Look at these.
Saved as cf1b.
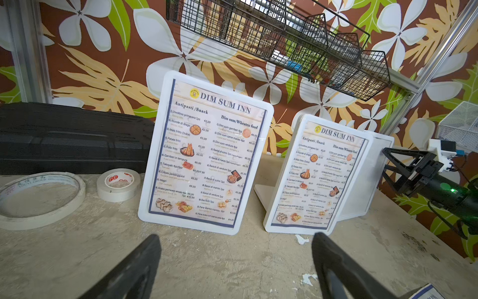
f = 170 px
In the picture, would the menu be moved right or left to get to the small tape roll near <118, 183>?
Left.

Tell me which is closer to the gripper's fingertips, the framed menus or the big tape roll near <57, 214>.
The framed menus.

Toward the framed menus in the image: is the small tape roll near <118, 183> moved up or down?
Up.

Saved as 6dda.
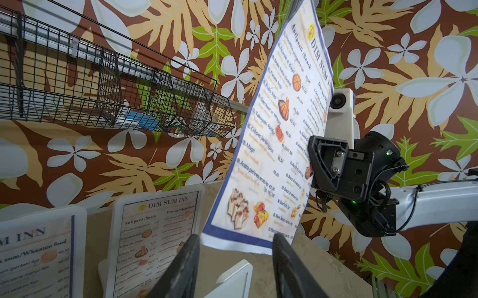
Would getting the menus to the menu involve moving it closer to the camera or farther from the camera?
Farther.

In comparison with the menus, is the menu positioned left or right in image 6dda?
Left.

